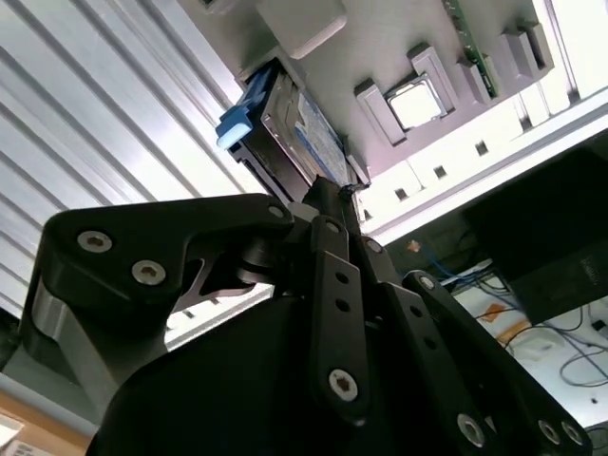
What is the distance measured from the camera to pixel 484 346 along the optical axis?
0.098 meters

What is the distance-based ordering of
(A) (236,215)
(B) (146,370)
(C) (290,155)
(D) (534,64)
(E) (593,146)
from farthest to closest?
(E) (593,146)
(D) (534,64)
(C) (290,155)
(A) (236,215)
(B) (146,370)

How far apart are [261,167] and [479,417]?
0.435 ft

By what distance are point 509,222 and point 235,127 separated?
120.2cm

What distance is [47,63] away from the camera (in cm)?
29.4

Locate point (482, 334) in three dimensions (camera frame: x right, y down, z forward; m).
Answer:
(0.050, 0.030, 0.104)

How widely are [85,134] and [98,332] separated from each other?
311 mm

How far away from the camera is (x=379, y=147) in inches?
12.59

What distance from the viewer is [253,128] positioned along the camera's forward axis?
0.162m

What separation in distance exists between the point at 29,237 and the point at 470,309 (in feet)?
4.495

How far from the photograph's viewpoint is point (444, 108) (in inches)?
11.47

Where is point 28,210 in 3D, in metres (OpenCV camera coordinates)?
(-0.270, -0.015, 0.366)

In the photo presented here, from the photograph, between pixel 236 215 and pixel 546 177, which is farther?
pixel 546 177

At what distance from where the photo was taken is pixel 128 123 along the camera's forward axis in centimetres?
31.9

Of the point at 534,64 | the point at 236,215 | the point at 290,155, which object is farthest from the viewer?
the point at 534,64

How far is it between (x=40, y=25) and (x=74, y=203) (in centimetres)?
15.5

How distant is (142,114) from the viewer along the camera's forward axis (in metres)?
0.315

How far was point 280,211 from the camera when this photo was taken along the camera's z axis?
0.377ft

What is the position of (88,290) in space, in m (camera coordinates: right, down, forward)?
(-0.039, 0.012, 0.068)

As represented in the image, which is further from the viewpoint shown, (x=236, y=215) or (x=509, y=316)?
(x=509, y=316)

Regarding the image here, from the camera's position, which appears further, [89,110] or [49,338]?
[89,110]

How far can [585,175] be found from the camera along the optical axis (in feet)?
3.579

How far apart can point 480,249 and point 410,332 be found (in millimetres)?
1445
